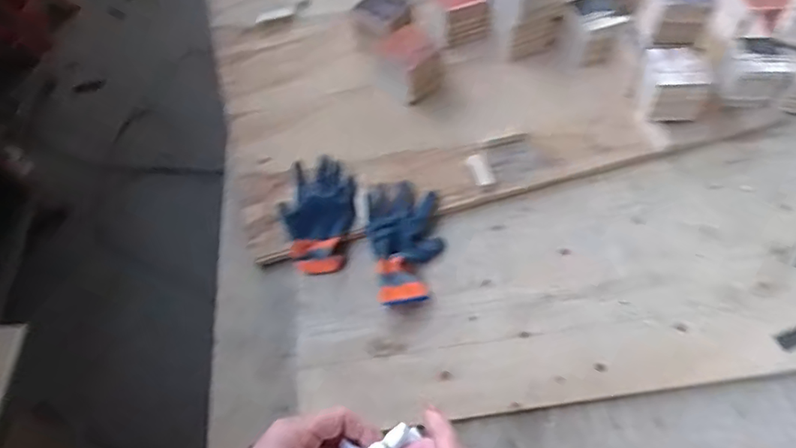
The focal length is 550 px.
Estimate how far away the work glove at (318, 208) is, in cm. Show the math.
Endpoints: (322, 156), (319, 275)
Actual span ≈ 17.1 cm
Apparent span = √((322 - 319)² + (275 - 156)²) = 119 px
Depth = focal length · actual span / apparent span = 550 · 17.1 / 119 = 79.0 cm
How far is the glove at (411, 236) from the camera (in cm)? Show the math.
Endpoints: (399, 181), (416, 303)
Actual span ≈ 17.8 cm
Apparent span = √((416 - 399)² + (303 - 181)²) = 123 px
Depth = focal length · actual span / apparent span = 550 · 17.8 / 123 = 79.6 cm
